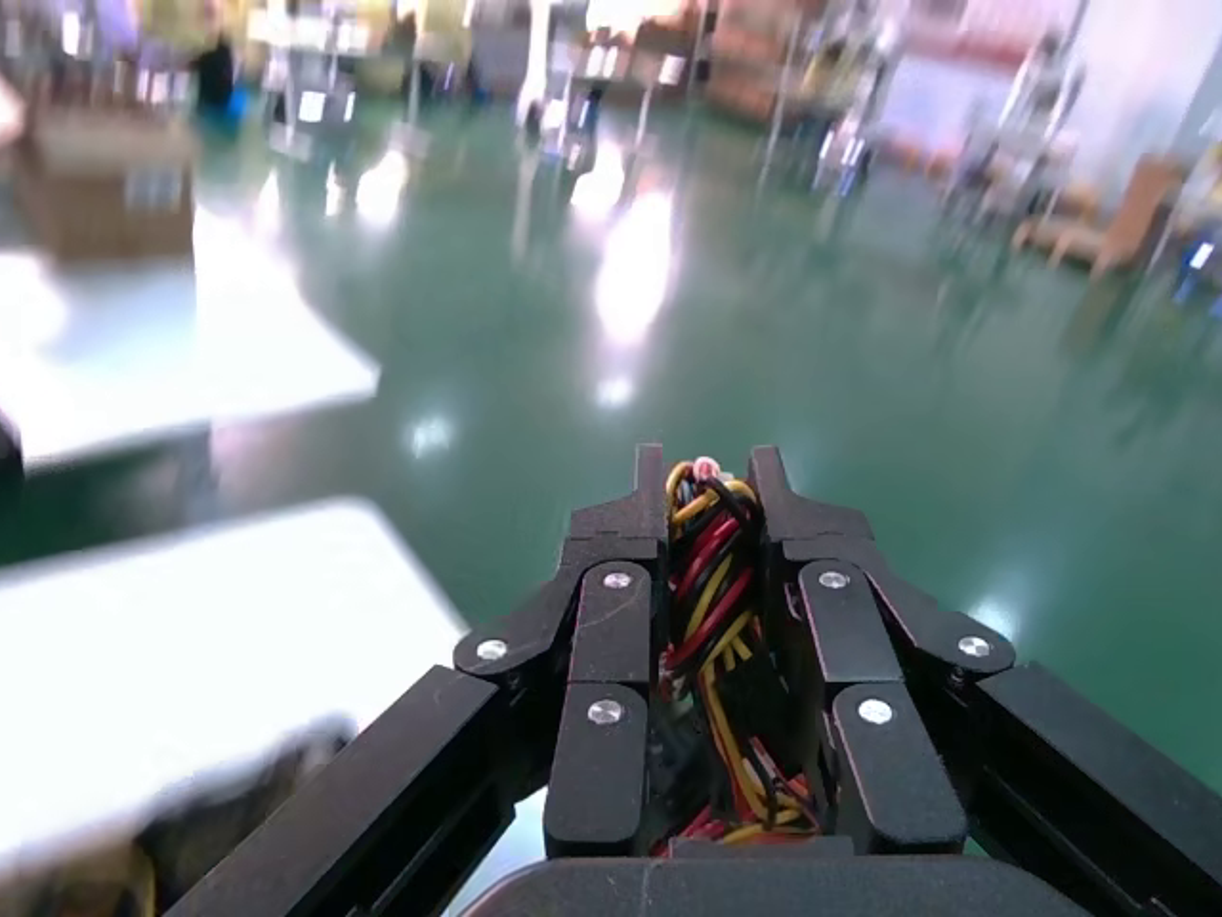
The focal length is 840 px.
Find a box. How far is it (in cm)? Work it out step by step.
Position in the image: (104, 172)
Edges: (105, 109), (105, 258)
Apparent size = 258 − 109 = 149 px
Physical size ≈ 28.0 cm
Distance from the camera = focal length × physical size / apparent size = 840 × 28.0 / 149 = 157.9 cm
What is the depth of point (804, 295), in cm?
443.4
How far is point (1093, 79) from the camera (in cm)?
774.7
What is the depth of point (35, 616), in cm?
86.0
